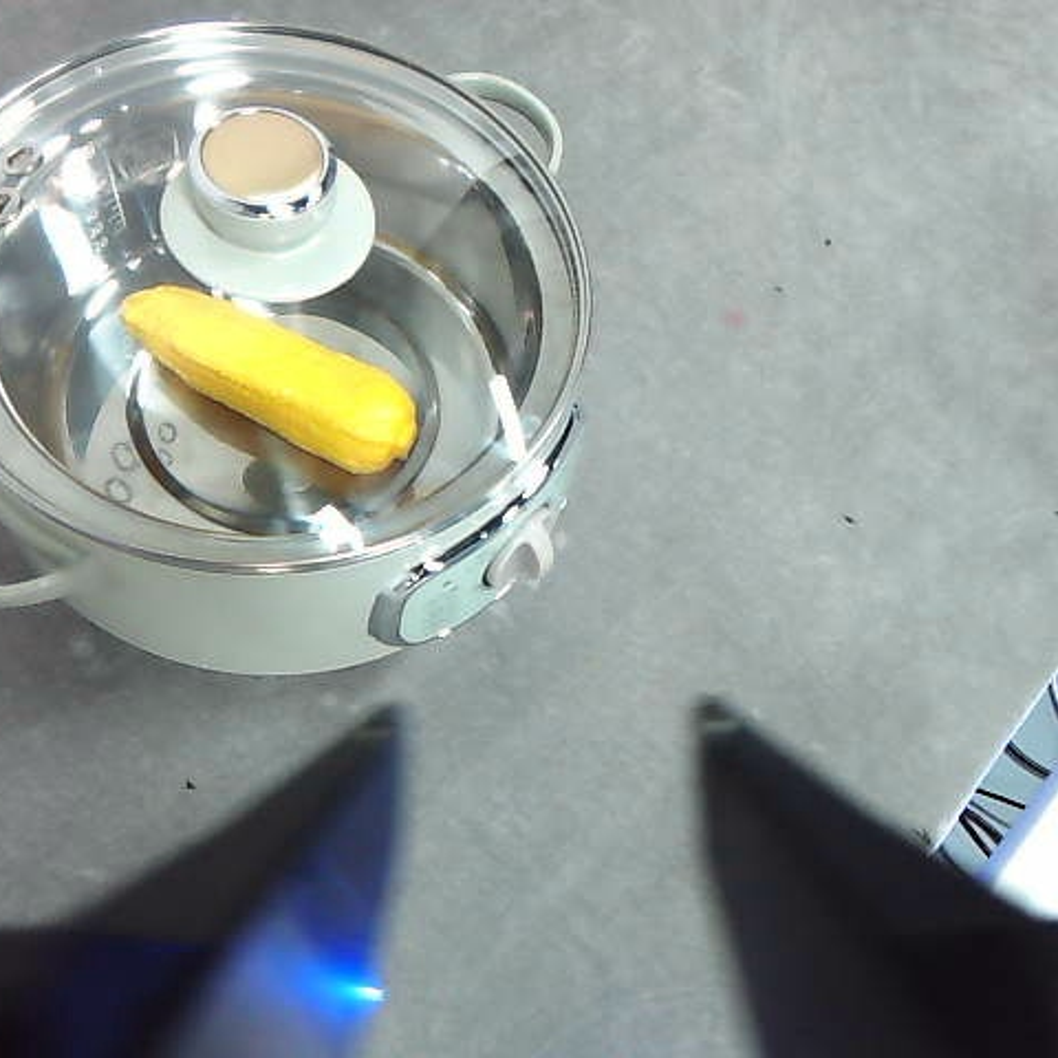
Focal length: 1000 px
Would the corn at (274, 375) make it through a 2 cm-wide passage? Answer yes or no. no
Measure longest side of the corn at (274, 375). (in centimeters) 13.7 cm
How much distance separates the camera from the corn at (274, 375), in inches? 15.7 in
